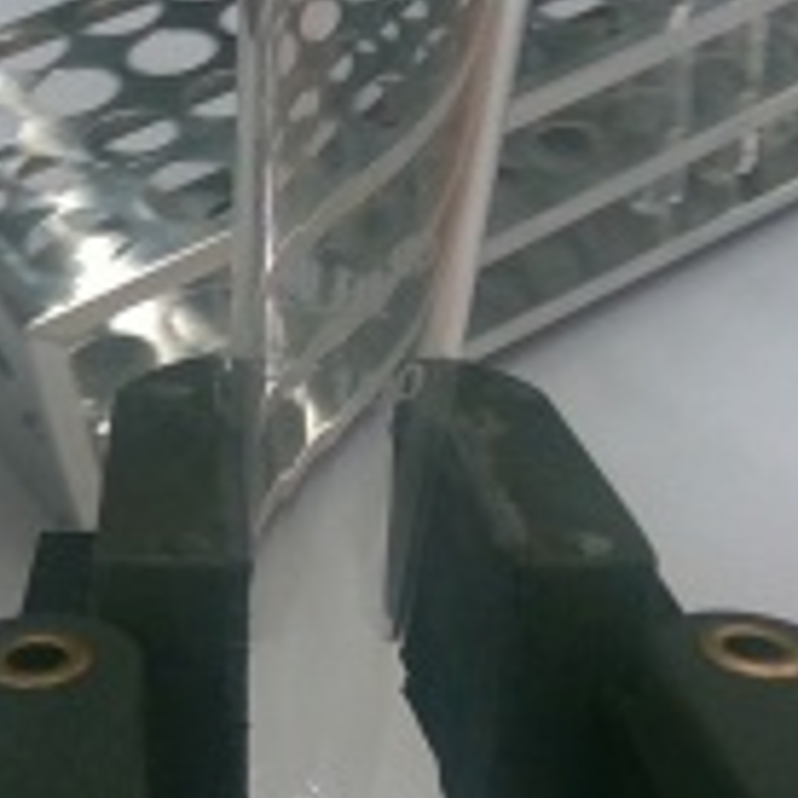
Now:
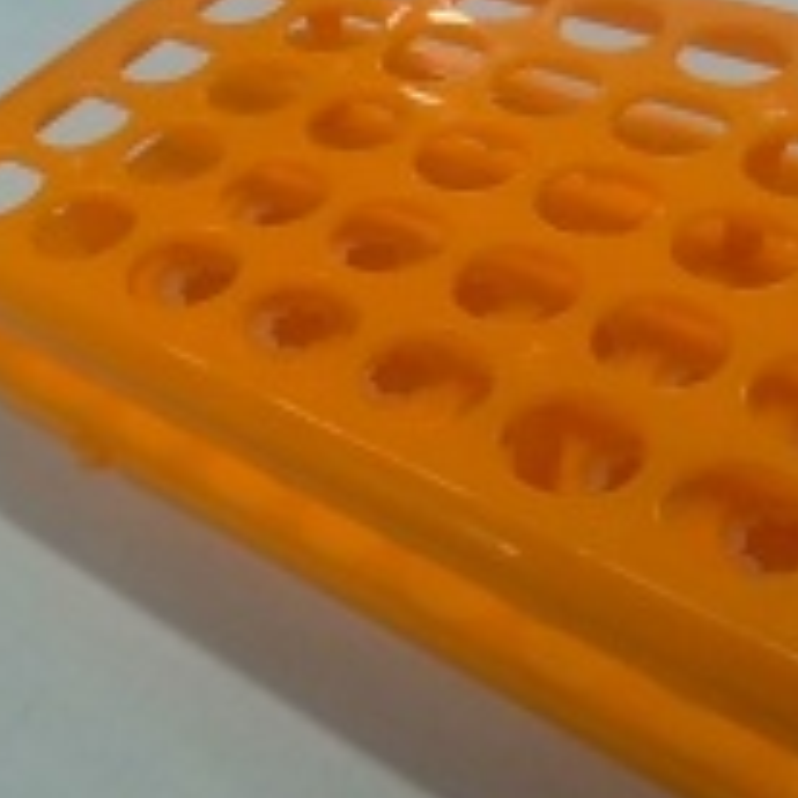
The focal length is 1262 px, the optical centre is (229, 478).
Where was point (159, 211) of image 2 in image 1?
out of view
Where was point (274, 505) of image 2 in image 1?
out of view
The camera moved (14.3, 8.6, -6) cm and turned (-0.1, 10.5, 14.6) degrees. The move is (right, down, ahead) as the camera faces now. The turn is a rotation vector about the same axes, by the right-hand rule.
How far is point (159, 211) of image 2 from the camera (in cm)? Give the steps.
Same point in image 1: out of view, so can't triangulate
Estimated depth: about 20.3 cm
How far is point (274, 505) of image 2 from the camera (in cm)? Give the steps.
Same point in image 1: out of view, so can't triangulate
Estimated depth: about 18.9 cm
